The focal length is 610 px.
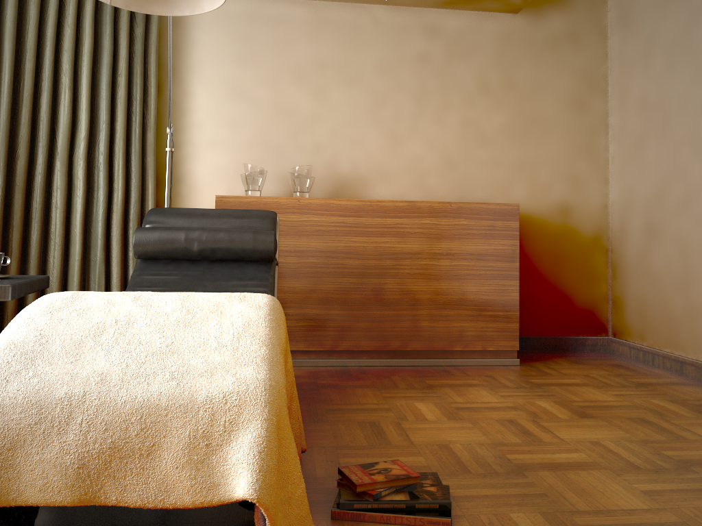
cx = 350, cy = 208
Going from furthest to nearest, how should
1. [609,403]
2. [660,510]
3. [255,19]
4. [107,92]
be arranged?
[255,19] > [107,92] > [609,403] > [660,510]

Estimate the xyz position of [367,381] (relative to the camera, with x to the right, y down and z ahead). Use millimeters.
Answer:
(76, 823, 2873)

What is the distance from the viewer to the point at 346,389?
2713 millimetres

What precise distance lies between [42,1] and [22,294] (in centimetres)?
185

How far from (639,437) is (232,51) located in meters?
2.93

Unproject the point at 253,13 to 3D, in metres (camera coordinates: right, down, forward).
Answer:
(-0.60, -1.20, 3.72)

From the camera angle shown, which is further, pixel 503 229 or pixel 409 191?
pixel 409 191

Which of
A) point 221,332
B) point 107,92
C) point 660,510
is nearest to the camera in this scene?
point 221,332

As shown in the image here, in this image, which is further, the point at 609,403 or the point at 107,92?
the point at 107,92

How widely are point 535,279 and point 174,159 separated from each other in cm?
236

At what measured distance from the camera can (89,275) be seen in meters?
3.12

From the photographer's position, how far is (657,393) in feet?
9.03

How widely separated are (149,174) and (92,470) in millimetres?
2486

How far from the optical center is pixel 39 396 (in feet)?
3.60

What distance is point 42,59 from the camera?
2.97 meters

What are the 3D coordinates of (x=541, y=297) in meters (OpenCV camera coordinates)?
(1.20, 0.56, 3.83)

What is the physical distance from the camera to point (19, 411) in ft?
3.53

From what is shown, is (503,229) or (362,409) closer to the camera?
(362,409)

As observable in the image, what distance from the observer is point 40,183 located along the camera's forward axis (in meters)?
2.94

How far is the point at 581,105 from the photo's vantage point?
3.94 m

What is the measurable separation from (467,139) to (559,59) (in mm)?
821

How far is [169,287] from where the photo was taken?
233 centimetres

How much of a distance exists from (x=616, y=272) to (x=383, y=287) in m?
1.60
